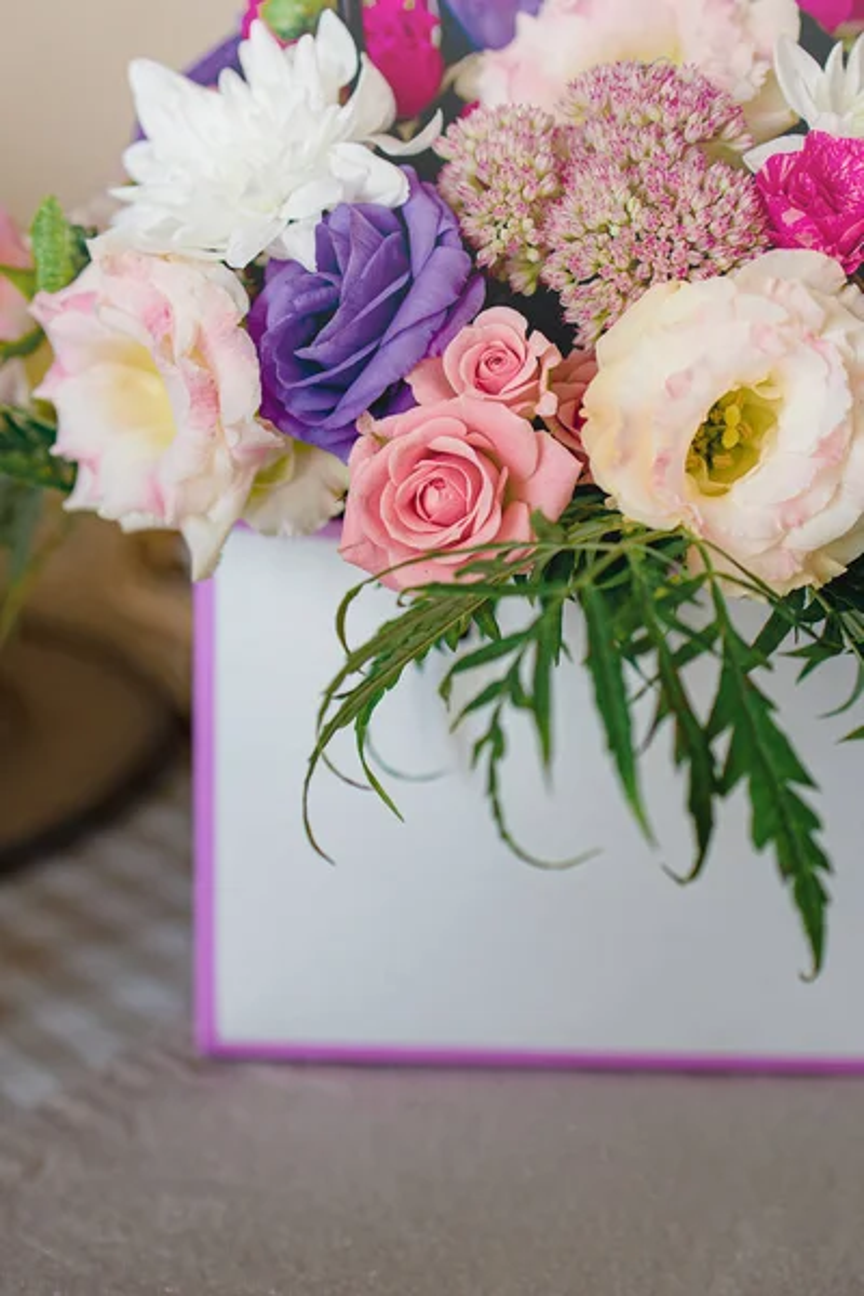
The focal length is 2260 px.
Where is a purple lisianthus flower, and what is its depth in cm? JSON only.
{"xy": [361, 316], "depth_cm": 46.2}
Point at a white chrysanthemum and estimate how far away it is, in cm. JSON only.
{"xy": [262, 150], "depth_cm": 47.5}
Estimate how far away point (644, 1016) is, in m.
0.554
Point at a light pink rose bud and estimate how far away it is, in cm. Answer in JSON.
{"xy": [450, 489], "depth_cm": 44.6}
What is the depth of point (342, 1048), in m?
0.563
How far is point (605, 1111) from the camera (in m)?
0.547
